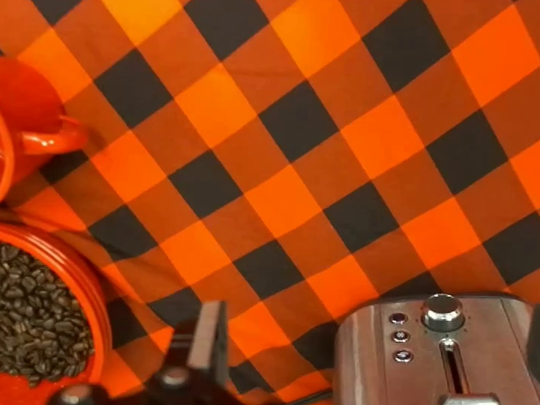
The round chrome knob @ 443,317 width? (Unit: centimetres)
2.5
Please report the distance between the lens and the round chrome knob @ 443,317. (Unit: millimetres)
357
